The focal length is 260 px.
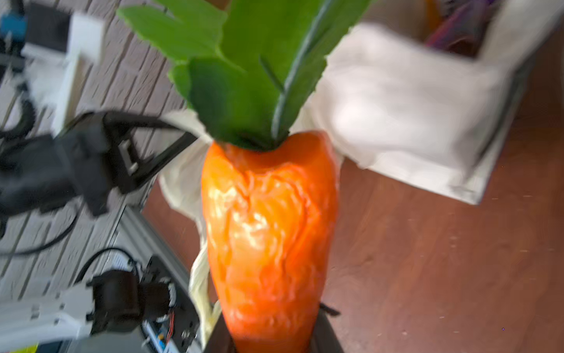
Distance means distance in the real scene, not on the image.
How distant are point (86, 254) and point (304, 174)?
851mm

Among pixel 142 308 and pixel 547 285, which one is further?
pixel 142 308

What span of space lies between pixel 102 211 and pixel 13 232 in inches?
22.86

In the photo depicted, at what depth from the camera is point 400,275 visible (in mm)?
323

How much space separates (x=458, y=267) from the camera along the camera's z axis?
0.965 feet

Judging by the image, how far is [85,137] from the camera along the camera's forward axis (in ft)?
0.604

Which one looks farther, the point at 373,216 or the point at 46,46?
the point at 373,216

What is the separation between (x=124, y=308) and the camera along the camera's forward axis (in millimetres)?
423

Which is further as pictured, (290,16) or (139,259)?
(139,259)

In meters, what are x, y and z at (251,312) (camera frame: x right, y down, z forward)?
(-0.007, 0.029, 0.063)

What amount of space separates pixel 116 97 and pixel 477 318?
29.40 inches

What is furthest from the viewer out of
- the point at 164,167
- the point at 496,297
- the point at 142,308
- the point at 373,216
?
the point at 142,308

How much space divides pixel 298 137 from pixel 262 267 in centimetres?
2.9

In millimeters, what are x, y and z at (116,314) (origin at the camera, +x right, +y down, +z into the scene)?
(-260, 201, 416)

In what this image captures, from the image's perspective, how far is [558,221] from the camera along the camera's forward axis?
0.852 feet

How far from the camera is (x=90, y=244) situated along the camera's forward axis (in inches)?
27.39

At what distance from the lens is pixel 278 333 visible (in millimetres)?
65

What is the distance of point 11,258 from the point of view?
0.579 metres

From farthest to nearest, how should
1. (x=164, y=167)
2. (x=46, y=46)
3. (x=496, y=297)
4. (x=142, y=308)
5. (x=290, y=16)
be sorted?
1. (x=142, y=308)
2. (x=496, y=297)
3. (x=164, y=167)
4. (x=46, y=46)
5. (x=290, y=16)

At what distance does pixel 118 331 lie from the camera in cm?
43.2

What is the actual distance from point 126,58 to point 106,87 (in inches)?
3.17

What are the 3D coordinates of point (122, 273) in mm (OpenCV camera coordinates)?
(-270, 153, 446)

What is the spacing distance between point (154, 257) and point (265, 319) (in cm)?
61.1
